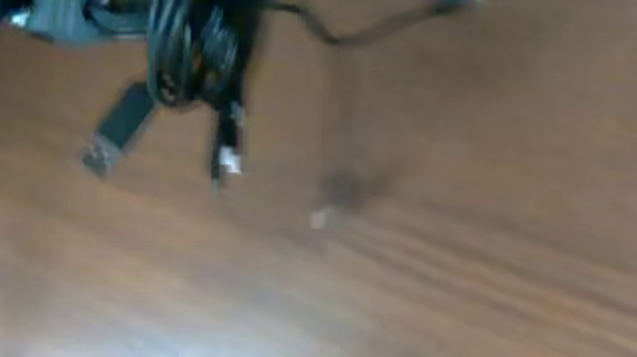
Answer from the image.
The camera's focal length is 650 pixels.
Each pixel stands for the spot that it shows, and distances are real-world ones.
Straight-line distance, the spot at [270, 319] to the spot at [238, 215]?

81 mm

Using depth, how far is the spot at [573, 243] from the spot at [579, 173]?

37 mm

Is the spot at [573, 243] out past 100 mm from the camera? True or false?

true

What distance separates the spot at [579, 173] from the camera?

337 mm

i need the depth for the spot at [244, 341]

447 mm

